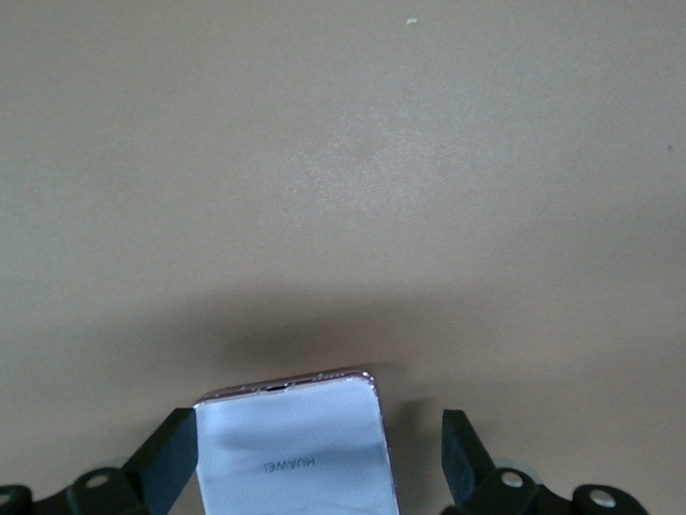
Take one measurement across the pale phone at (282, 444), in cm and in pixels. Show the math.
Real size ≈ 6.9 cm
Endpoints: (198, 448), (386, 441)
Size in the image = √((386 - 198)² + (448 - 441)²) = 188 px
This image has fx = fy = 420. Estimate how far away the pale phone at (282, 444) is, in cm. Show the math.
Distance = focal length · real size / size in the image = 420 · 6.9 / 188 = 15.4 cm
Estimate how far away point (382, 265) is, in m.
0.168
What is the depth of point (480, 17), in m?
0.163
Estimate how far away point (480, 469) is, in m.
0.113
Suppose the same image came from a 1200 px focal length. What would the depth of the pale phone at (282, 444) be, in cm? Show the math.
Distance = focal length · real size / size in the image = 1200 · 6.9 / 188 = 44.0 cm
